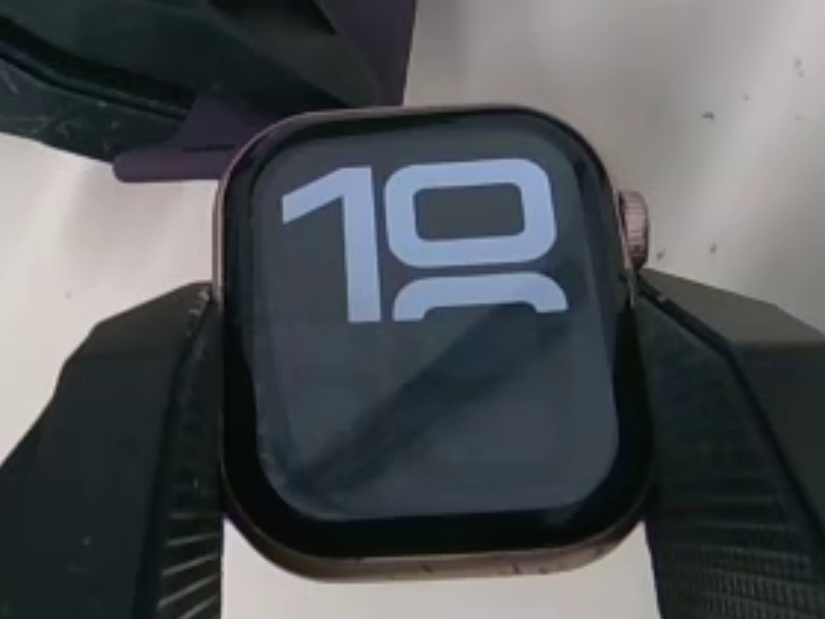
[request] Planning a pinch grasp: is the watch narrower than the 4.9cm finger gap?
[reply] yep
